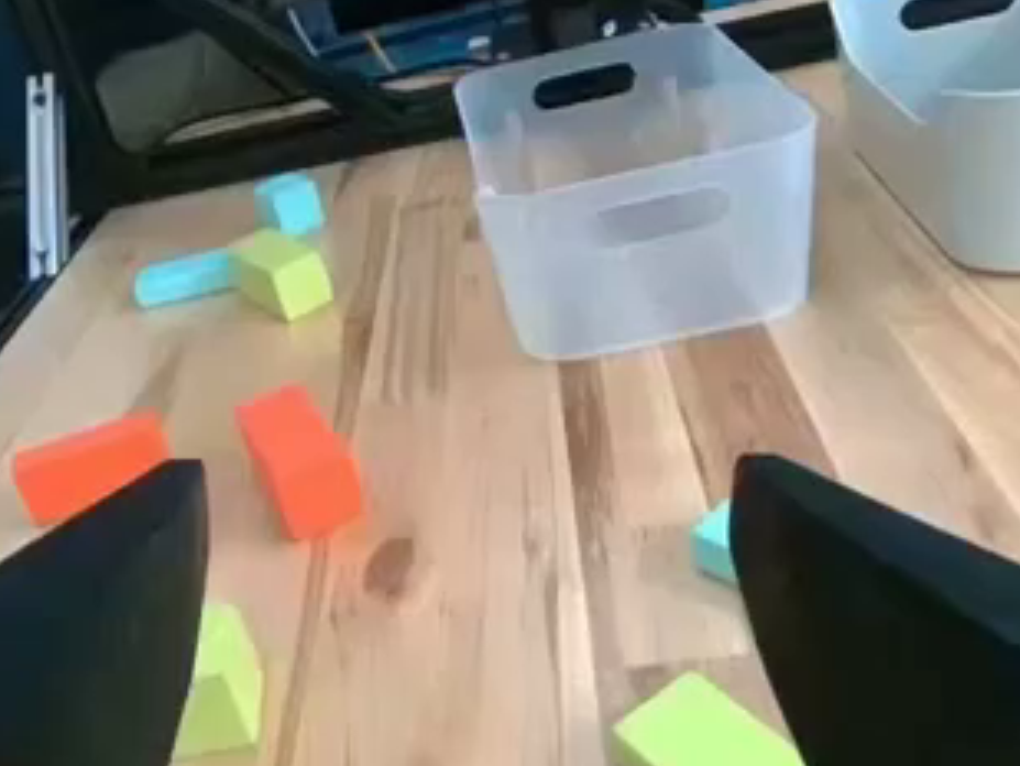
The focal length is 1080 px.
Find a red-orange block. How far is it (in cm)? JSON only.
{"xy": [77, 467], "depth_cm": 43.9}
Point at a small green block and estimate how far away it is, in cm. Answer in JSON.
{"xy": [222, 708], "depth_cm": 31.2}
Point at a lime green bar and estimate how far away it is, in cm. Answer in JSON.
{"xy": [708, 761], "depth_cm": 26.0}
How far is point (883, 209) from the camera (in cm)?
51.4
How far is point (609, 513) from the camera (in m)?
0.370
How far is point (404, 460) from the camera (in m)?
0.428
